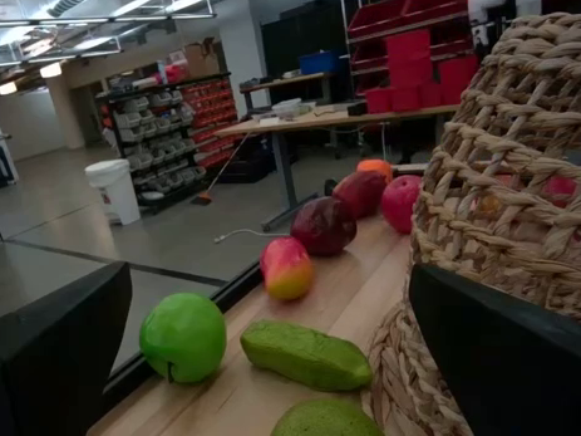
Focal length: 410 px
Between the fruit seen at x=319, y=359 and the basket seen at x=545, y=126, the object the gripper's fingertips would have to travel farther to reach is the fruit.
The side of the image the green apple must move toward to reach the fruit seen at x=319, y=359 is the right.
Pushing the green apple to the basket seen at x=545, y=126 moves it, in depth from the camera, closer
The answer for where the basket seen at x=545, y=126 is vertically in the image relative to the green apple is up.
